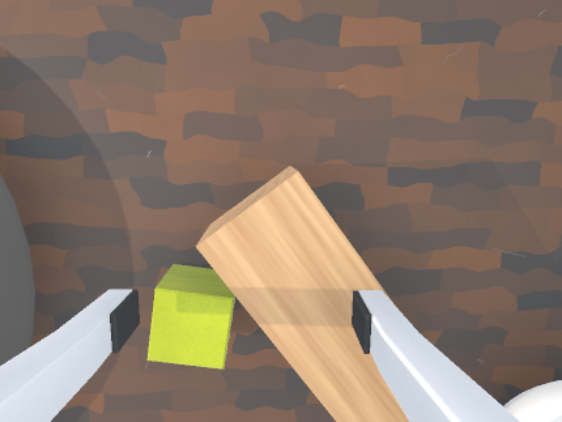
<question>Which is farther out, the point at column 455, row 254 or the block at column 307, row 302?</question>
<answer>point at column 455, row 254</answer>
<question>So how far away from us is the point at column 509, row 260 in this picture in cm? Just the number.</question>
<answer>18.1</answer>
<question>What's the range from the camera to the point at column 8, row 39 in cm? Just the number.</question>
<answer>15.2</answer>
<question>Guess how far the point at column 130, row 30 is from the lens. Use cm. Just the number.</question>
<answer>15.3</answer>
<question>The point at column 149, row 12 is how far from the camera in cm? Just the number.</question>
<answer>15.3</answer>
